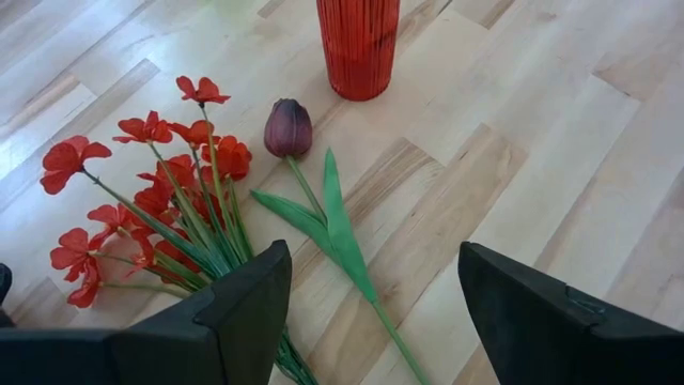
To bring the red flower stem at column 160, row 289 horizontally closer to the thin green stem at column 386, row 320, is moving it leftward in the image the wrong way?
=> Yes
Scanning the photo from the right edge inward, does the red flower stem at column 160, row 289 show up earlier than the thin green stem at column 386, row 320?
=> No
